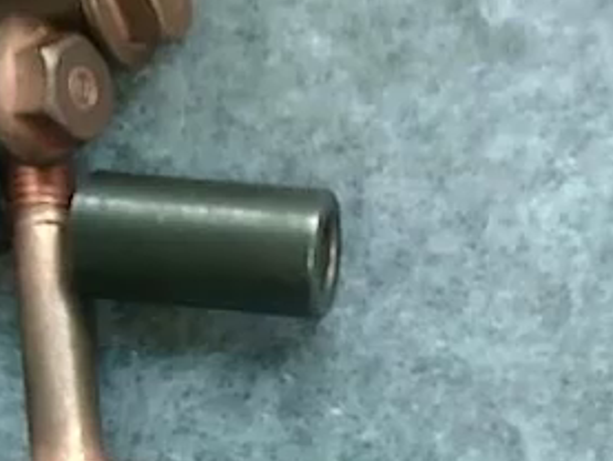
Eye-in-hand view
Pixel <567, 114> lies at roughly 14cm from the camera.
Measured from the camera, pixel <346, 134> is 15cm away.
In camera coordinates, pixel <379, 123> has a depth of 15cm.
From the viewpoint of this photo, pixel <308, 260> is 13cm away.
